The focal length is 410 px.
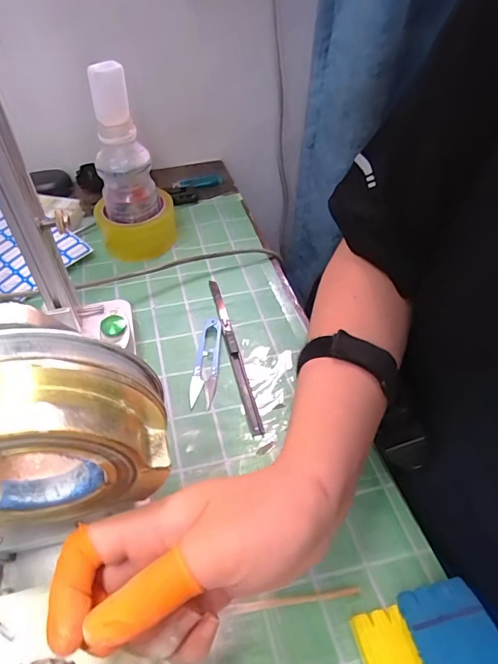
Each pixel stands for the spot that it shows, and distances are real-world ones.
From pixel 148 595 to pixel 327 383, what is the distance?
16.4cm

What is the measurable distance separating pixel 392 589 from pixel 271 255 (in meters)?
0.354

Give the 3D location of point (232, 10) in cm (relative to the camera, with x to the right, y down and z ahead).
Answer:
(-2.4, -40.3, 51.3)

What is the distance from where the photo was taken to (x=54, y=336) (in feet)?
0.530

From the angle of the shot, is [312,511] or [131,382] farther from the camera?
[312,511]

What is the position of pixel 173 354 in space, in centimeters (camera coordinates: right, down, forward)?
(-7.8, 2.3, 40.8)

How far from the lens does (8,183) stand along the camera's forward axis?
280mm

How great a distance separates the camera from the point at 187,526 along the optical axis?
18.7 centimetres

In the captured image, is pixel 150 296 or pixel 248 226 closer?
pixel 150 296

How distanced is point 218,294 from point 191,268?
53 mm

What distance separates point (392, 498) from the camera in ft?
1.075

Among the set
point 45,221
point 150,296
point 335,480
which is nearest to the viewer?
point 335,480

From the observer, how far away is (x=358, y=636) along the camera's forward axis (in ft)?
0.857

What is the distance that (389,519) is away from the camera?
31.8 centimetres

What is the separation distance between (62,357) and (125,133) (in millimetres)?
336

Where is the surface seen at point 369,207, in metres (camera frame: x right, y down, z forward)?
(0.093, -0.099, 0.336)

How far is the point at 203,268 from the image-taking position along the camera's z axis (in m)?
0.490

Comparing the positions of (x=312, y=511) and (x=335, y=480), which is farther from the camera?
(x=335, y=480)

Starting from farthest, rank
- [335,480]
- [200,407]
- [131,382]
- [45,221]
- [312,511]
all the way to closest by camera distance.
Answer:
[200,407]
[45,221]
[335,480]
[312,511]
[131,382]

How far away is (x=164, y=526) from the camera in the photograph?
7.49 inches

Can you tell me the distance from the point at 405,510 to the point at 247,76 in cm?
60.1

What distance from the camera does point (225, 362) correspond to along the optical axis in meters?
0.405

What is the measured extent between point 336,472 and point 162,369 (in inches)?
8.56
